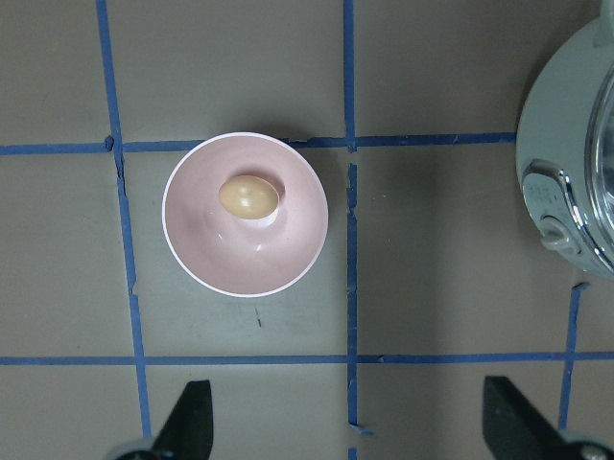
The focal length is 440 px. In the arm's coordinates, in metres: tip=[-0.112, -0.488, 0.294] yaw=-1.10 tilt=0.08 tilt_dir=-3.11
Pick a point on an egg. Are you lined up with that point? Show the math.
Egg: at (247, 196)
Where the gripper would land: (331, 238)
Error right in the image: about -0.079 m
Error up in the image: about 0.045 m
Image right, in the arm's axes = (cos(yaw), sin(yaw)) = (cos(-1.10), sin(-1.10)) = (0.454, -0.891)
Image up, in the arm's axes = (-sin(yaw), cos(yaw)) = (0.891, 0.454)
Move = error right * image right + error up * image up = -0.079 * (0.454, -0.891) + 0.045 * (0.891, 0.454) = (0.004, 0.091) m
Target = tip + move = (-0.112, -0.488) + (0.004, 0.091) = (-0.108, -0.397) m
Length of the move = sqrt(0.004^2 + 0.091^2) = 0.091 m
Lined up (within 0.02 m)? 0.091 >= 0.02, so no
